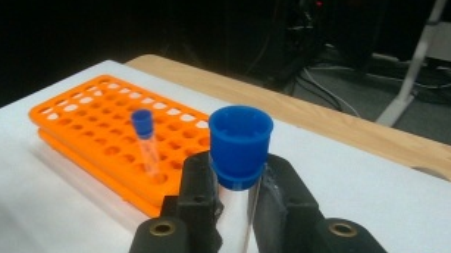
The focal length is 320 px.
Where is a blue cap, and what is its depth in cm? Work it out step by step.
Pixel: (240, 124)
Edge pixels: (240, 106), (240, 189)
Size in the image = 189 - 106 = 83 px
Real size ~ 2.0 cm
Depth = focal length * real size / size in the image = 320 * 2.0 / 83 = 7.7 cm
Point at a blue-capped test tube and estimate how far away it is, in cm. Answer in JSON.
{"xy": [143, 115], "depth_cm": 23.6}
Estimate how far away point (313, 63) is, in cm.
195.9
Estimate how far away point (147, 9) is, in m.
1.487
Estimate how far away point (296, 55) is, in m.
1.790
